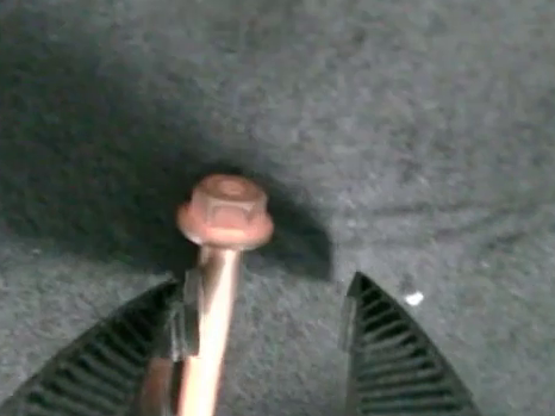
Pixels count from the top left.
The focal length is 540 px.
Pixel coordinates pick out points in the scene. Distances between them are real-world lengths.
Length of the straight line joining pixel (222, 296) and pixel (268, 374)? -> 0.035 meters
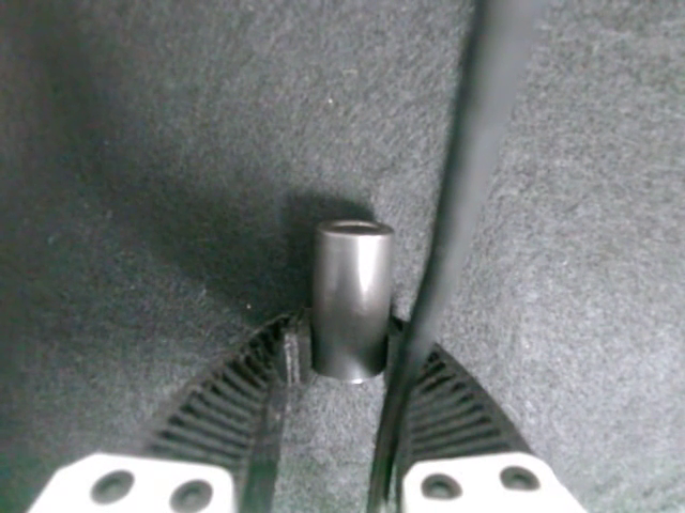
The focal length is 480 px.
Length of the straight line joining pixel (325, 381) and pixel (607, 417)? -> 0.108 meters
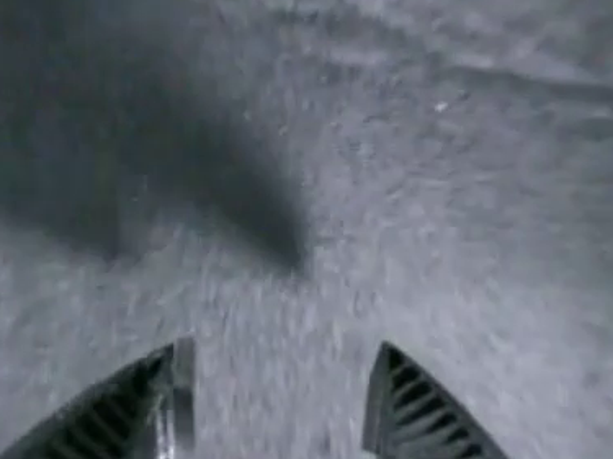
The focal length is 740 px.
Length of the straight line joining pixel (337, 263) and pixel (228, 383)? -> 0.033 meters
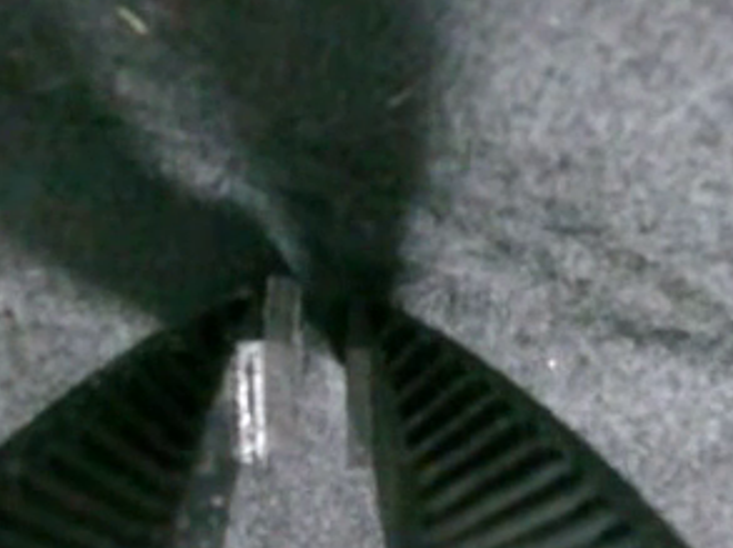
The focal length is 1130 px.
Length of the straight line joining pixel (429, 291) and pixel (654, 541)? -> 0.038 meters
